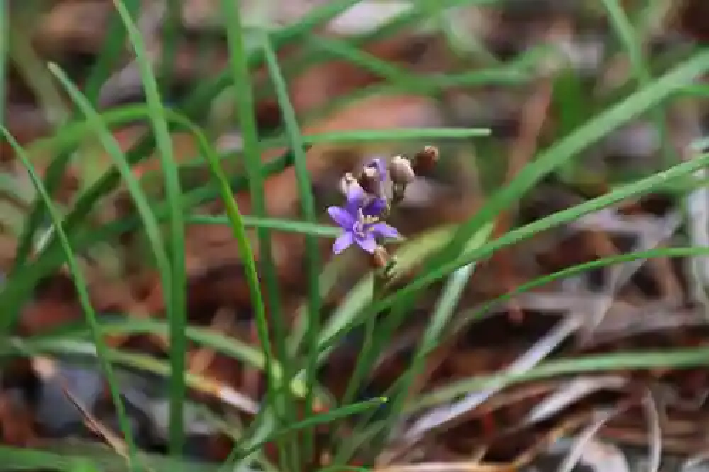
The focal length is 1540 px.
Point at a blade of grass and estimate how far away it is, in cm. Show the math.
Position in the image: (309, 241)
Edge pixels: (267, 37), (309, 458)
Span in the image = √((309 - 267)² + (458 - 37)²) = 423 px
Physical span ≈ 8.6 cm
Distance from the camera = focal length · physical span / span in the image = 1540 · 8.6 / 423 = 31.3 cm
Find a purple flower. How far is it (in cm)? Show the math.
Position in the image: (359, 228)
Edge pixels: (328, 213), (397, 237)
Span in the image = √((397 - 328)² + (237 - 213)²) = 73 px
Physical span ≈ 1.4 cm
Distance from the camera = focal length · physical span / span in the image = 1540 · 1.4 / 73 = 29.5 cm
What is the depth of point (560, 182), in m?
0.415
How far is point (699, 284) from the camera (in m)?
0.373
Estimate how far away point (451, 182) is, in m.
0.430
